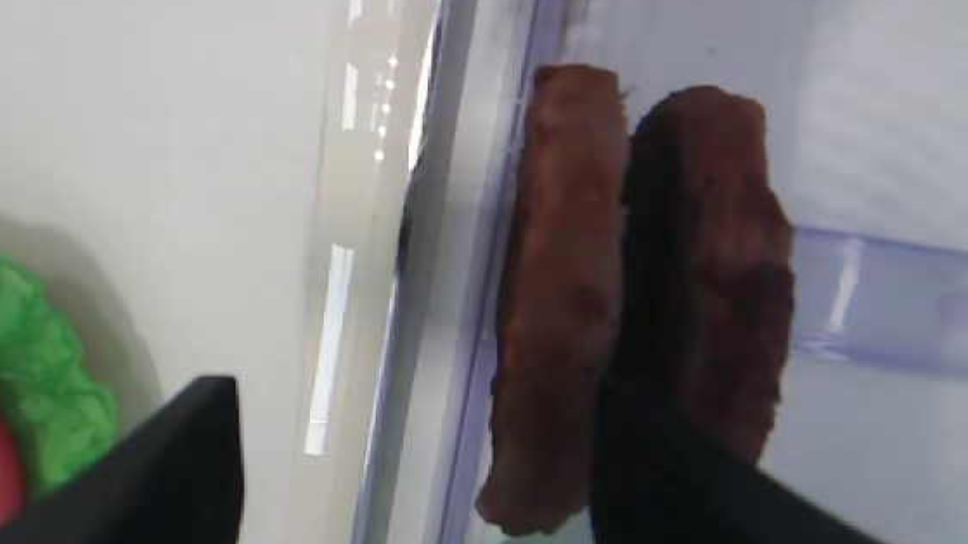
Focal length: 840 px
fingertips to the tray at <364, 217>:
10.3cm
